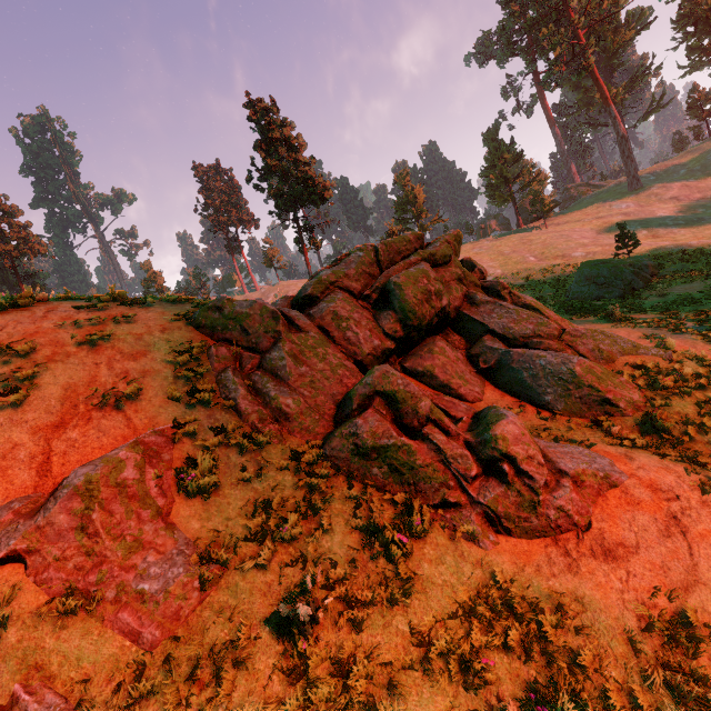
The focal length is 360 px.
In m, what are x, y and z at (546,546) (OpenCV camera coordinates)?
(2.97, 2.97, 5.54)

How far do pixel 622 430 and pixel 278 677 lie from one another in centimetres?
807

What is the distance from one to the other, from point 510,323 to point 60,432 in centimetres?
1071

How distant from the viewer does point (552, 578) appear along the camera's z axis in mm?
5148

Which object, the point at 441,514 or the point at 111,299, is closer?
the point at 441,514

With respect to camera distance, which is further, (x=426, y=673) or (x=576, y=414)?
(x=576, y=414)

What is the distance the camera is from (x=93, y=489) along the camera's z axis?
4.74 meters

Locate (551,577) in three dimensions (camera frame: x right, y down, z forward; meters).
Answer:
(2.85, 3.22, 5.16)

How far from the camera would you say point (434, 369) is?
929 centimetres

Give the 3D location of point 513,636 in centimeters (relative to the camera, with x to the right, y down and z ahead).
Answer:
(205, 363, 460)

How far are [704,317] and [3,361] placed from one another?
24495 mm

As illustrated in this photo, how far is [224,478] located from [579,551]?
560 centimetres

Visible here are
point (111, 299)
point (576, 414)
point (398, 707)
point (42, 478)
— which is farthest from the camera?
point (111, 299)

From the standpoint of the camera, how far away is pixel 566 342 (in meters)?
9.88

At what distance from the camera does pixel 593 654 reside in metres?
4.36

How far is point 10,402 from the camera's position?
562cm

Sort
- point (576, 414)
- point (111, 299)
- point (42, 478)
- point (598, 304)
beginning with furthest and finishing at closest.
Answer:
point (598, 304)
point (111, 299)
point (576, 414)
point (42, 478)

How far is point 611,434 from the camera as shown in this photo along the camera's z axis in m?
7.49

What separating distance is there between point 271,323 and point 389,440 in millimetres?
3884

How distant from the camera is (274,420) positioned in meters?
6.95

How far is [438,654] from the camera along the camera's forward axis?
4.45 m

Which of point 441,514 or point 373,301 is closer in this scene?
point 441,514

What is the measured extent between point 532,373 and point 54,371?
33.0ft
